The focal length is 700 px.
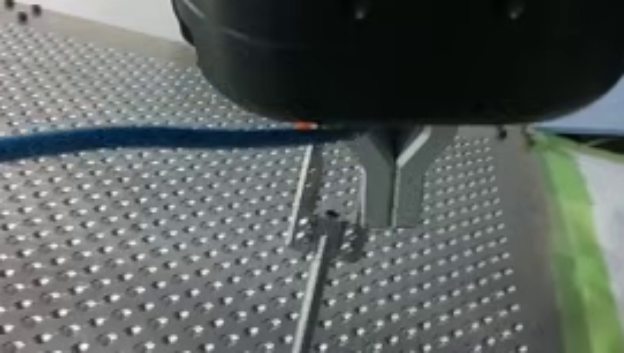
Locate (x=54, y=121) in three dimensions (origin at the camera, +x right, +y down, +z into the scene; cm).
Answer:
(-20.2, -4.3, 55.9)

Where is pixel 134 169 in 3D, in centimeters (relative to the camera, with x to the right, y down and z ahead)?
(-12.9, -0.5, 51.7)

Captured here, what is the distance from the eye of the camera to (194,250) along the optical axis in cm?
44.8

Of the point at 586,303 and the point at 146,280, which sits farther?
the point at 586,303

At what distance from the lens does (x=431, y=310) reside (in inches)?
17.26

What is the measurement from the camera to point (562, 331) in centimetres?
44.4

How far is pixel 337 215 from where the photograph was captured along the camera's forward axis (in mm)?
290

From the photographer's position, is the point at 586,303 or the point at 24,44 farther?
the point at 24,44

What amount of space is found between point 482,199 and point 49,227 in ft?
1.09

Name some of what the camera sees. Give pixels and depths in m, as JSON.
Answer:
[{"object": "post", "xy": [309, 303], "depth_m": 0.310}]

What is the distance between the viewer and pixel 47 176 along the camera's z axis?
0.49 m

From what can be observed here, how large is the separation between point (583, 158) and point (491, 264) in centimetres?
26.1

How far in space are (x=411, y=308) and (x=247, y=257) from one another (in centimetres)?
10.9

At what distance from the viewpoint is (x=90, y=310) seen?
15.26 inches

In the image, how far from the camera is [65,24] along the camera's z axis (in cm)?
73.4

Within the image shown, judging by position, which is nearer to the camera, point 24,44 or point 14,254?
point 14,254

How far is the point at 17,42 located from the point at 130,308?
386mm

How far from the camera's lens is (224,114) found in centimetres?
62.4
